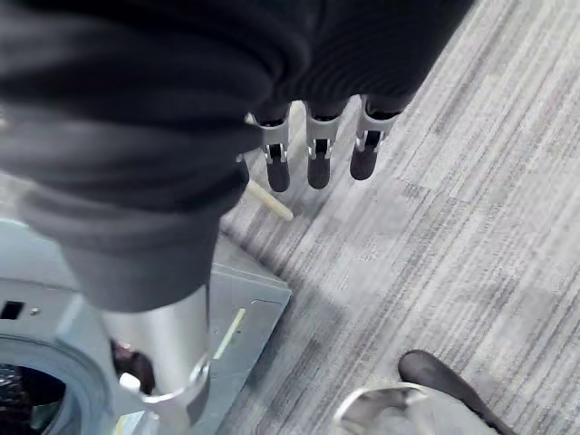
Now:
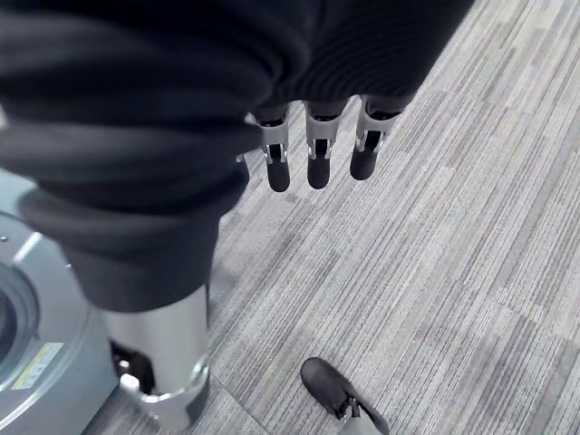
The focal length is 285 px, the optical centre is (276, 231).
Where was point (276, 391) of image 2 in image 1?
out of view
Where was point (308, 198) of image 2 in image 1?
[445, 187]
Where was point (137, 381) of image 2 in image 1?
on the gripper
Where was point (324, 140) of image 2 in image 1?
on the gripper
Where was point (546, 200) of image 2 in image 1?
out of view
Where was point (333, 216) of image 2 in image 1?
[495, 212]
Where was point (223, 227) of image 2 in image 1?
[319, 238]
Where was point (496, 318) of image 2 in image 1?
out of view
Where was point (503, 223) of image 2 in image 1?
out of view
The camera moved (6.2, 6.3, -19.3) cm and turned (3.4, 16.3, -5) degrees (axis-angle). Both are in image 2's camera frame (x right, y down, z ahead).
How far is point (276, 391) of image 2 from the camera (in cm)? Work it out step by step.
In image 1: out of view, so can't triangulate
Depth by eye: about 59.4 cm
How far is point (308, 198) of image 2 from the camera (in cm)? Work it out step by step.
In image 1: (445, 187)
Lens distortion: small
With the camera's turn undone = (445, 187) rotated by (-3.4, -16.3, 5) degrees = (350, 218)
Parallax in x = 350 - 308 = 42 px
Pixels from centre = 350 - 276 = 74 px
Depth = (focal length * move right - pixels from centre * move ahead) / parallax = (285 * 6.2 - 74 * (-19.3)) / 42 = (1767 - (-1428.2)) / 42 = 3195.2 / 42 = 76.1 cm
